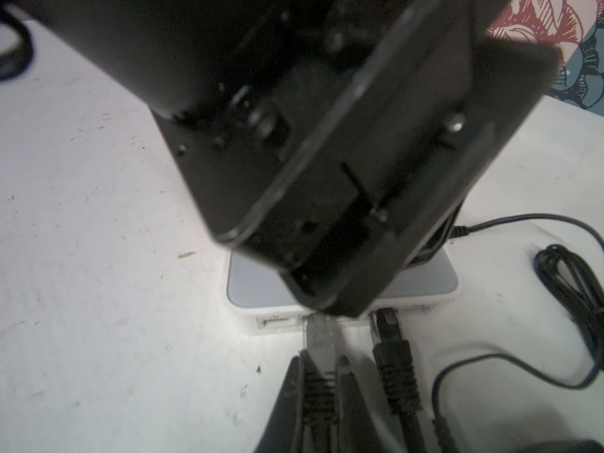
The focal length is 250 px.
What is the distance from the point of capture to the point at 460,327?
116mm

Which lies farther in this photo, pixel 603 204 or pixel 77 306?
pixel 603 204

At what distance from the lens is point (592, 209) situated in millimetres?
170

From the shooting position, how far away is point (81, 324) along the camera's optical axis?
0.380ft

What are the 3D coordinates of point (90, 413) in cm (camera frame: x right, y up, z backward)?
(-7.5, -6.2, -9.7)

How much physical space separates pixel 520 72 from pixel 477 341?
0.11m

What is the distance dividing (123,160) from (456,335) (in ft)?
0.74

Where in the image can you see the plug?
[320,335]

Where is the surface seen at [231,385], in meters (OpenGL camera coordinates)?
(-0.027, -0.058, -0.102)

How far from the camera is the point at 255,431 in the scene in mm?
94

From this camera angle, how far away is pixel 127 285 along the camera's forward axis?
0.417 feet

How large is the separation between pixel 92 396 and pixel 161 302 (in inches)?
1.43

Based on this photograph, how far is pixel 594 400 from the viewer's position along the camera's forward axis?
9.8 centimetres

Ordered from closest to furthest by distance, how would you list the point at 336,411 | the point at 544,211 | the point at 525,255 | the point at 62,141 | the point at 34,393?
the point at 336,411, the point at 34,393, the point at 525,255, the point at 544,211, the point at 62,141

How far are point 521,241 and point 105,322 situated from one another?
8.91 inches

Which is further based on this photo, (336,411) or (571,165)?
(571,165)

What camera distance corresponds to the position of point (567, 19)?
0.28 meters

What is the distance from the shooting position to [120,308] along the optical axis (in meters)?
0.12

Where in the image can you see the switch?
[425,280]
